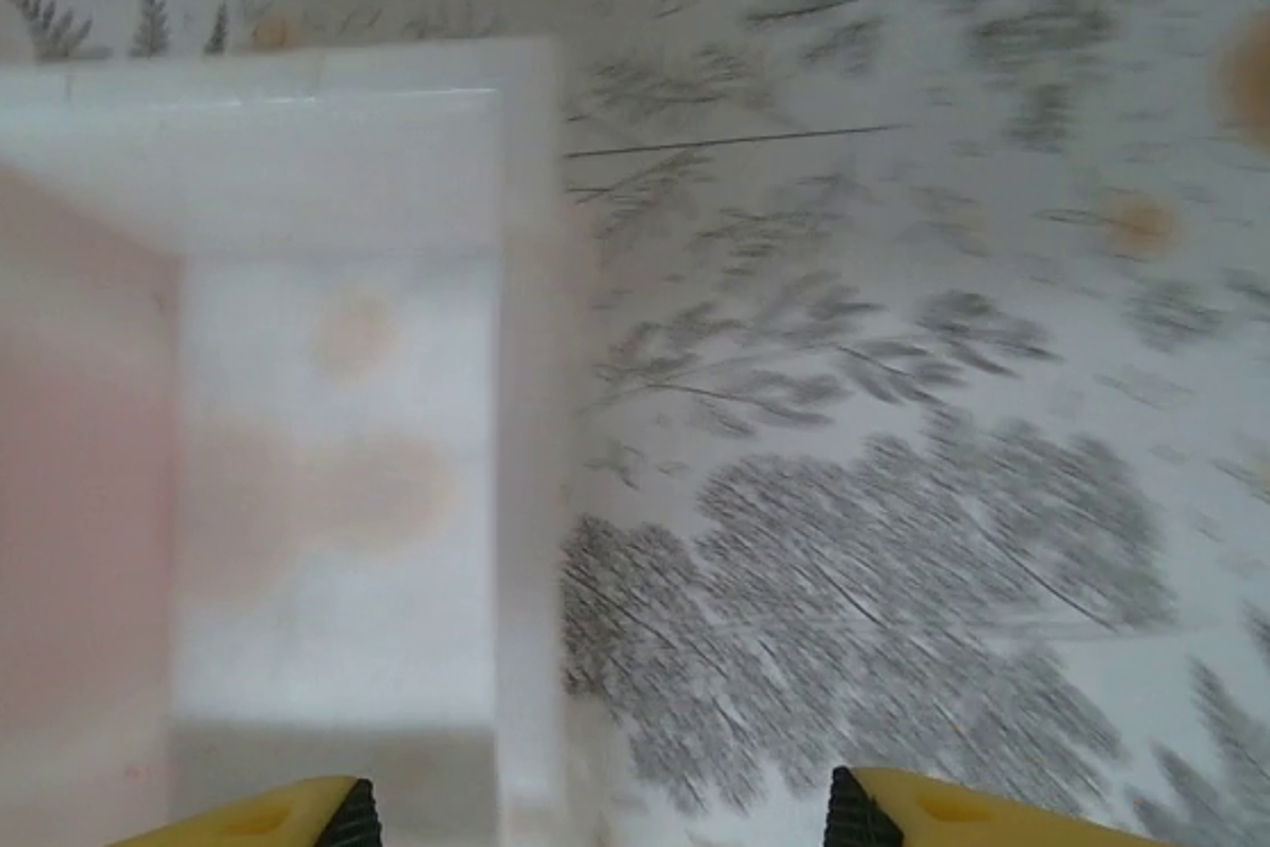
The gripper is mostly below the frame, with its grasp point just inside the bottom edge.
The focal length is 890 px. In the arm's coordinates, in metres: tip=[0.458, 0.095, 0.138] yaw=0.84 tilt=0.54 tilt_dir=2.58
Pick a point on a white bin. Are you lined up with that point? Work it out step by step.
White bin: pixel (531, 477)
Spot straight below the gripper: (648, 673)
Offset right in the picture ≈ -0.015 m
Offset up in the picture ≈ 0.040 m
Picture right, in the arm's axes = (cos(yaw), sin(yaw)) = (cos(0.84), sin(0.84)) = (0.667, 0.745)
Picture up, in the arm's axes = (-sin(yaw), cos(yaw)) = (-0.745, 0.667)
Move = offset right × picture right + offset up × picture up = -0.015 × (0.667, 0.745) + 0.040 × (-0.745, 0.667) = (-0.040, 0.016) m
Goal = tip + move = (0.458, 0.095) + (-0.040, 0.016) = (0.418, 0.111) m
Length of the move = √((-0.040)² + 0.016²) = 0.043 m
Lined up (within 0.02 m)? 0.043 ≥ 0.02, so no
